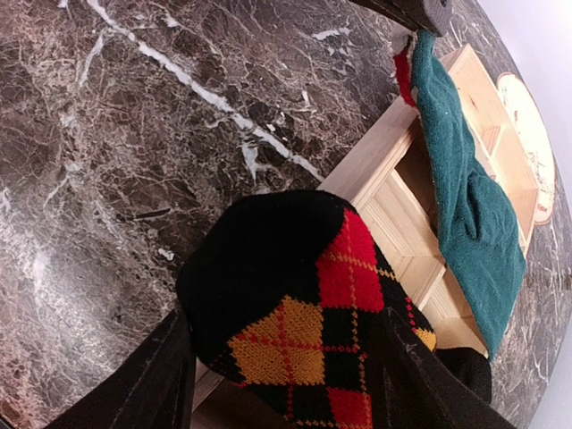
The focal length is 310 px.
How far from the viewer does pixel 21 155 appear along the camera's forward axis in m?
0.112

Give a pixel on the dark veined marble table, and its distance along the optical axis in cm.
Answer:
(134,107), 13.8 cm

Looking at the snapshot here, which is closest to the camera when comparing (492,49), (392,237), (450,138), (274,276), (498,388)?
(274,276)

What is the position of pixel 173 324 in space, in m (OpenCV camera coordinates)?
(-0.024, 0.026, 0.067)

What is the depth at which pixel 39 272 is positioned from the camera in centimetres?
11.3

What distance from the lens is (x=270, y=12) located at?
0.576ft

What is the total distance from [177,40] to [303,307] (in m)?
0.154

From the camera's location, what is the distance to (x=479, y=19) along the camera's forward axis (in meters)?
0.325

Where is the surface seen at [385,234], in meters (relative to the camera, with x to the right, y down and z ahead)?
(0.070, 0.013, 0.190)

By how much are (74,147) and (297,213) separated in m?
0.112

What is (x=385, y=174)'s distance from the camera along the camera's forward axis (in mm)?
129

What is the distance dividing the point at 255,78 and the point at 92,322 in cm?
15.7

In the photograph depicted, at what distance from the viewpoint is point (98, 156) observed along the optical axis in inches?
5.11

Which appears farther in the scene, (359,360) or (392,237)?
(392,237)

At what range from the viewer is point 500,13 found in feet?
1.126

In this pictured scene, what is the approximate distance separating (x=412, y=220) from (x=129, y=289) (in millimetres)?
154

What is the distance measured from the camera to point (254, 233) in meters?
0.097

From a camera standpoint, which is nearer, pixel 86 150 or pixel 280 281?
pixel 280 281
